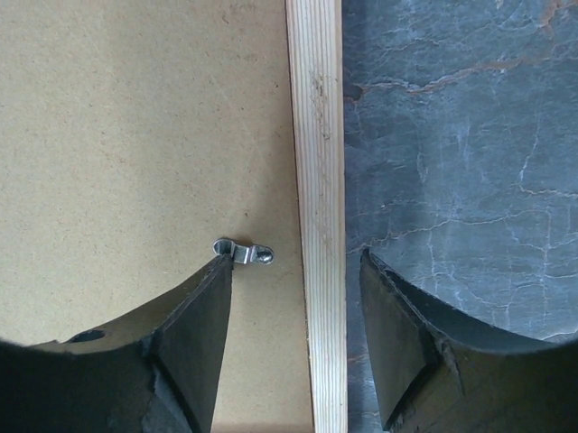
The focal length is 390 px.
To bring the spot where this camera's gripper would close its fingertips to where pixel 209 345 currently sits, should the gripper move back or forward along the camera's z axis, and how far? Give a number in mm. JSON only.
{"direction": "back", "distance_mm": 40}

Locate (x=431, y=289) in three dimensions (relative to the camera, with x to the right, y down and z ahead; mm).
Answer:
(61, 31, 166)

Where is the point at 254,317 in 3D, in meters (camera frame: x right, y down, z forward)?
(-0.015, 0.045, 0.174)

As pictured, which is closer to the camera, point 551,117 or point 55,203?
point 551,117

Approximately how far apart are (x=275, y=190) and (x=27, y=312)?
0.421 ft

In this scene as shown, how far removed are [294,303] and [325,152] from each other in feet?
0.230

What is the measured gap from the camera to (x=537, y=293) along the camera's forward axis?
164 millimetres

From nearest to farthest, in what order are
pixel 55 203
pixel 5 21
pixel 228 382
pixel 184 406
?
pixel 184 406
pixel 5 21
pixel 55 203
pixel 228 382

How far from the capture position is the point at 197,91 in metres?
0.139

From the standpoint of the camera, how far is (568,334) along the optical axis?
17.2 cm

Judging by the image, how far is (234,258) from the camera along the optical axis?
0.164m

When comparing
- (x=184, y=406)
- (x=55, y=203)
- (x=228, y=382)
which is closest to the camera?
(x=184, y=406)

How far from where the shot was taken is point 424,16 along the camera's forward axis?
12.5cm

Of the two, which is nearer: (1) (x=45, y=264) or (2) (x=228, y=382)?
(1) (x=45, y=264)

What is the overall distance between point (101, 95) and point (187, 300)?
0.088m

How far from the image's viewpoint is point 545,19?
12.3 centimetres

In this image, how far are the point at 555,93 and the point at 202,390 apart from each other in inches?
5.82

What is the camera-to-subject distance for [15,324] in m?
0.183

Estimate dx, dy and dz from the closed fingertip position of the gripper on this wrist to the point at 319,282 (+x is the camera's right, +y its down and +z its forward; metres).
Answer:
(0.010, 0.010, 0.010)

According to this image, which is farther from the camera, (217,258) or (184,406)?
(217,258)

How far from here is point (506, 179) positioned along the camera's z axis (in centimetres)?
14.5

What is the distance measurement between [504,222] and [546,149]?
0.031 metres

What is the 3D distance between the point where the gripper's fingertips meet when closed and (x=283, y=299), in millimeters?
29

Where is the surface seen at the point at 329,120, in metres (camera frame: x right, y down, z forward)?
(0.014, -0.033, 0.135)

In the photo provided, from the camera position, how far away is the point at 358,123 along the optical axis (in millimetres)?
140

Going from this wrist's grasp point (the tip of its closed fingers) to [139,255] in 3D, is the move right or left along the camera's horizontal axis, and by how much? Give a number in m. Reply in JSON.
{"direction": "left", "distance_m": 0.064}

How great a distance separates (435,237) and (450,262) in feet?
0.045
